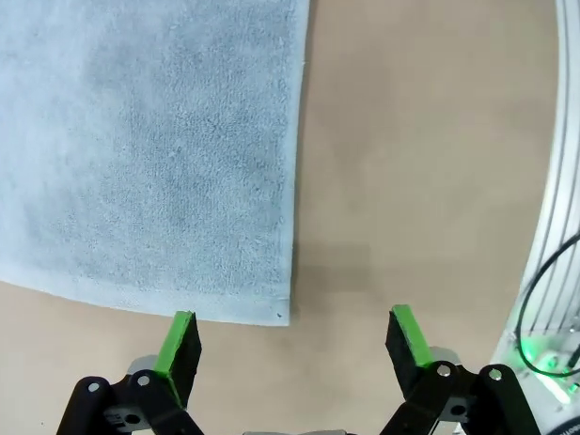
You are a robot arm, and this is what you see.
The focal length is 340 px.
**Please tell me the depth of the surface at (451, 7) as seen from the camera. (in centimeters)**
Its depth is about 14 cm.

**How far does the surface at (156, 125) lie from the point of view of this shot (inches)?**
Its depth is about 7 in.

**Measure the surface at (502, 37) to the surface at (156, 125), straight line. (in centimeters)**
It's about 20 cm.

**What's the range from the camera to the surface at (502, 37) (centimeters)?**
Roughly 15 cm.

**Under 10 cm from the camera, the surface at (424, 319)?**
No

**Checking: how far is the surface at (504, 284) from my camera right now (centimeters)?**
Maybe 18 cm.

